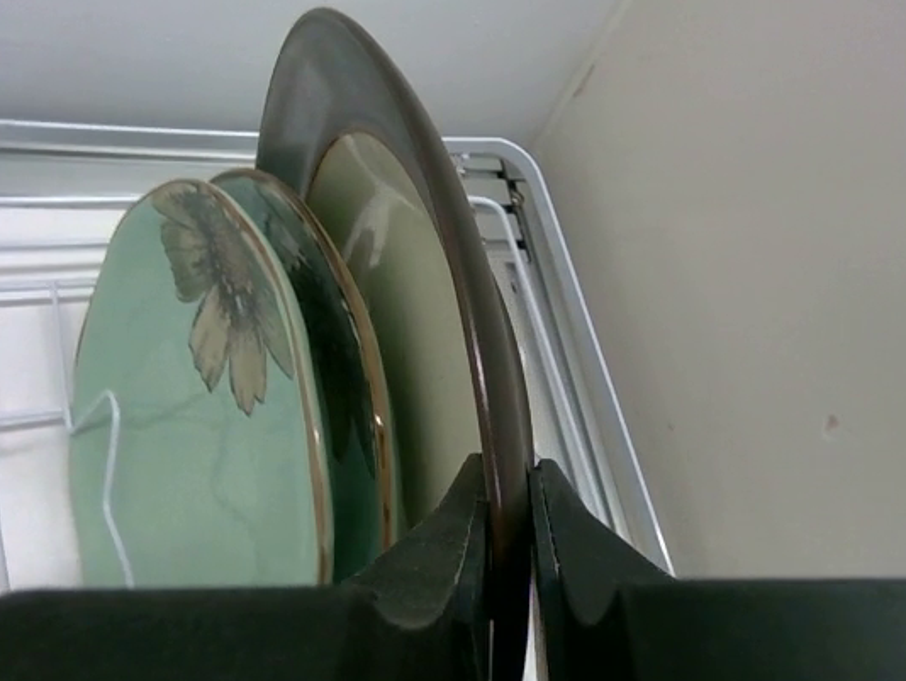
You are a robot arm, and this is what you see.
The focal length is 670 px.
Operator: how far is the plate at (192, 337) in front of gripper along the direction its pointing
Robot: ~77 millimetres
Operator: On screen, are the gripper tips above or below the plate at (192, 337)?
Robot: below
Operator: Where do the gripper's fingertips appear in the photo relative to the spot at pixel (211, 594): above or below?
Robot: above
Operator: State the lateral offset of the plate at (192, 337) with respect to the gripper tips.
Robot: left 109 millimetres
